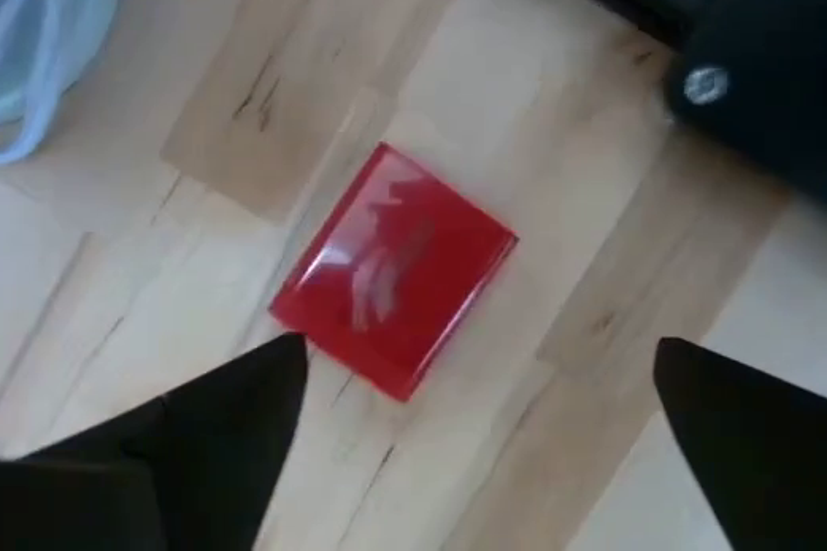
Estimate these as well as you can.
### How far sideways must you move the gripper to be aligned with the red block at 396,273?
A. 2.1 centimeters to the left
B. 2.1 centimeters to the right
A

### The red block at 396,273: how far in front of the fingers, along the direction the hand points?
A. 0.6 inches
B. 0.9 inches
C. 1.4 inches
C

